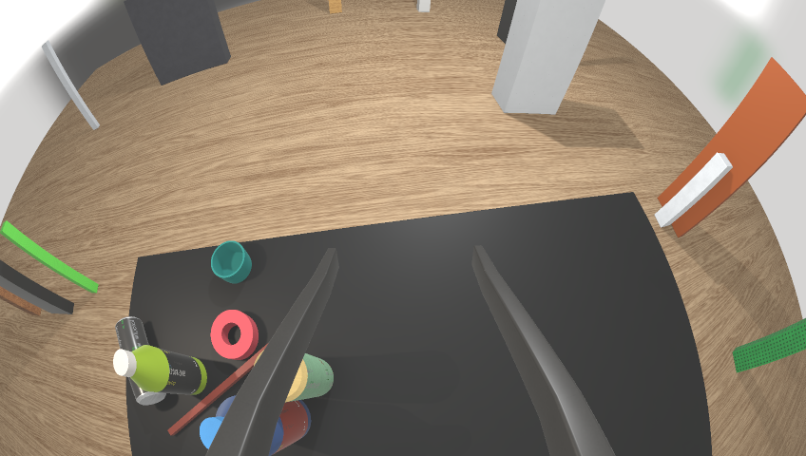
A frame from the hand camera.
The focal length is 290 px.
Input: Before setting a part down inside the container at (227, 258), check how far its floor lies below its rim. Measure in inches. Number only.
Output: 1.2
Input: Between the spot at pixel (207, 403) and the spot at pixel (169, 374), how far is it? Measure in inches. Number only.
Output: 3.3
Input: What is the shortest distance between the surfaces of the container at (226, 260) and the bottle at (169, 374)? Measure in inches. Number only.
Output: 5.0
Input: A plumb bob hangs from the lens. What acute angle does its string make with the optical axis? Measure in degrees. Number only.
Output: 30
